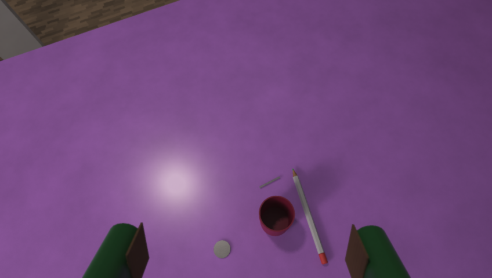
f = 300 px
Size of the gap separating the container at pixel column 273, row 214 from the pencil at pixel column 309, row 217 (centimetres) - 2.0 centimeters
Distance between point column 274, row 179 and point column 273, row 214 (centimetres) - 4.6 centimeters
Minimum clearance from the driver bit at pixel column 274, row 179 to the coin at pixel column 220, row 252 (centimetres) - 8.0 centimeters
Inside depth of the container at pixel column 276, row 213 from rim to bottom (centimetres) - 4.5 centimeters
